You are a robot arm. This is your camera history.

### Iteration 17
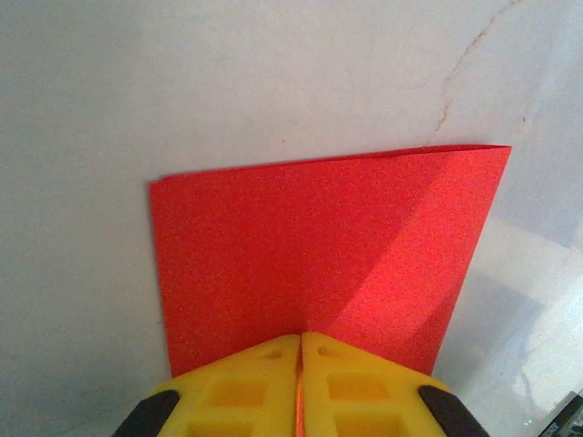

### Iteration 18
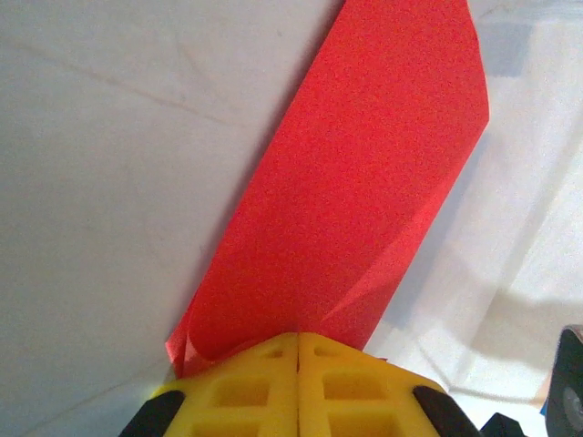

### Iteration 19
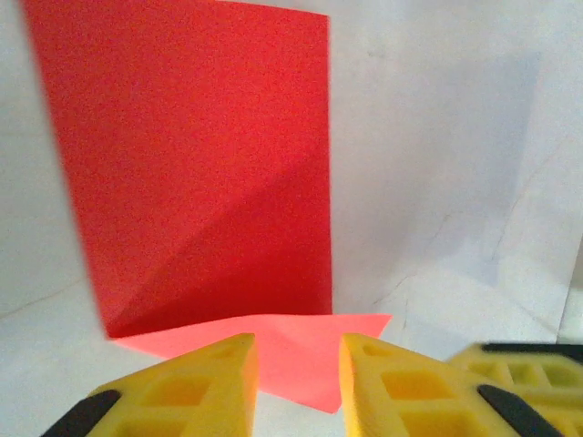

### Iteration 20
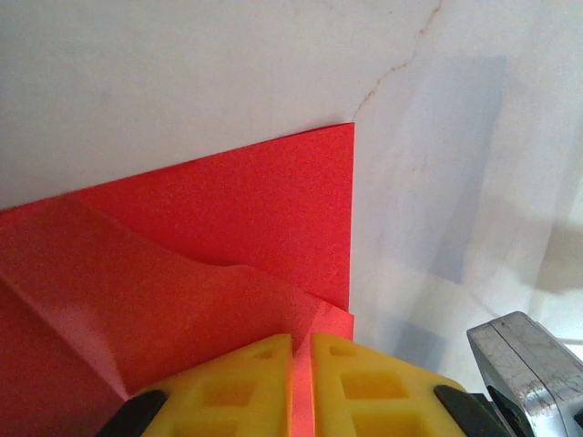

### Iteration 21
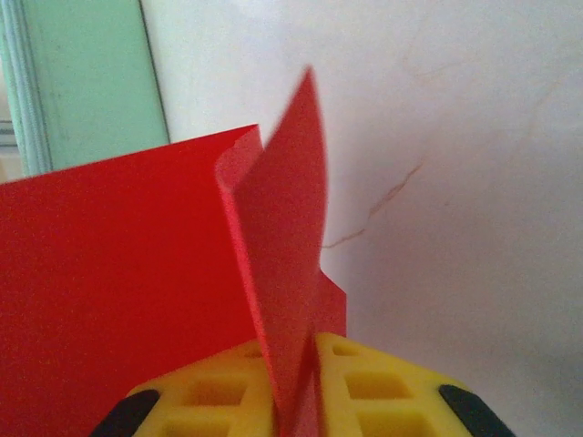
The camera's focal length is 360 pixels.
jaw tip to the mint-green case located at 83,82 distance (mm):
246
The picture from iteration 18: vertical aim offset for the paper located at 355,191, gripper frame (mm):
up by 40
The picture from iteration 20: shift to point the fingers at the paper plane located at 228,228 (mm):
left by 14, up by 39
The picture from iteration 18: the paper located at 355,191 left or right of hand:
right
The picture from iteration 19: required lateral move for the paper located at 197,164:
left
